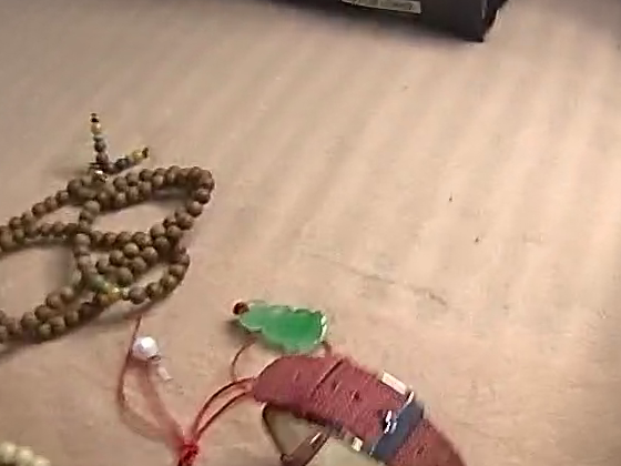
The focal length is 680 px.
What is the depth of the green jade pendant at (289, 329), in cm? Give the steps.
Physical size ≈ 3.1 cm
Endpoints: (238, 323), (325, 334)
Size in pixels = √((325 - 238)² + (334 - 323)²) = 88 px
Distance from the camera = focal length · physical size / size in pixels = 680 · 3.1 / 88 = 24.0 cm
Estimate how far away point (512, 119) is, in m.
0.301
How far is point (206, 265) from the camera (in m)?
0.260
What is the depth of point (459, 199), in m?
0.272
